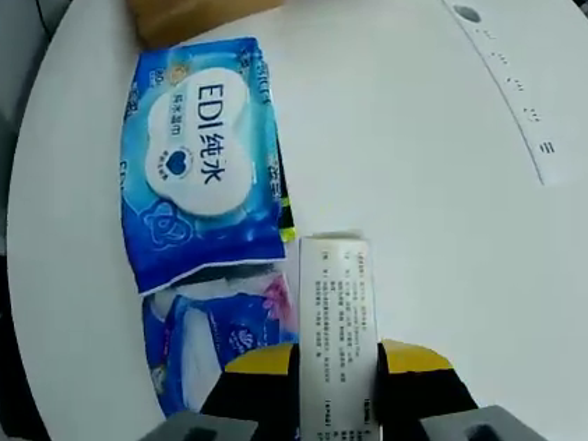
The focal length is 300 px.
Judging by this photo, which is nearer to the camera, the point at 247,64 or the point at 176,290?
the point at 176,290

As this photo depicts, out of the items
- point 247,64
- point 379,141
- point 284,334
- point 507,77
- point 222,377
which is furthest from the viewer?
point 507,77

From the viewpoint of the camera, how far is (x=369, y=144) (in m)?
0.222

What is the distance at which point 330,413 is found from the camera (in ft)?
0.274

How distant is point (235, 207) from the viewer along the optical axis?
0.176 m

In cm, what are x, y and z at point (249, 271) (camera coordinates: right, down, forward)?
(-2.6, 2.9, 16.4)

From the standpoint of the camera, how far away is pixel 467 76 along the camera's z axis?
245 millimetres

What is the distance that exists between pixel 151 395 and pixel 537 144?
0.432 m

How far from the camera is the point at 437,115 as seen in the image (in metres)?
0.231

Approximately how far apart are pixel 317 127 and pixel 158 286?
0.164 metres

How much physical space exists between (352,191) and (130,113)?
0.601 ft

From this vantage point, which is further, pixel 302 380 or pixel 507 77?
pixel 507 77

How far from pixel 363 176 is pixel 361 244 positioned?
0.379 ft

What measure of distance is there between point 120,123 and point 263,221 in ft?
0.579

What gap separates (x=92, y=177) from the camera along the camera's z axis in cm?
21.5

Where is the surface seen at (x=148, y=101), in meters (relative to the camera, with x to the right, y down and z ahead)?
(-0.113, -0.088, 0.192)

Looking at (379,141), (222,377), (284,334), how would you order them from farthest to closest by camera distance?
1. (379,141)
2. (284,334)
3. (222,377)

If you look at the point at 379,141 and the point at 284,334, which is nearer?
the point at 284,334

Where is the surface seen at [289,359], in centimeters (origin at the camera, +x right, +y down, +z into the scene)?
(-0.3, 4.7, 9.3)

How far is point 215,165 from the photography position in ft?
0.587

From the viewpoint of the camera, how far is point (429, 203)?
0.696 feet

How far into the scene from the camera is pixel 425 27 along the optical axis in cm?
26.0

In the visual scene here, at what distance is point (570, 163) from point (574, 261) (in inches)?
4.70
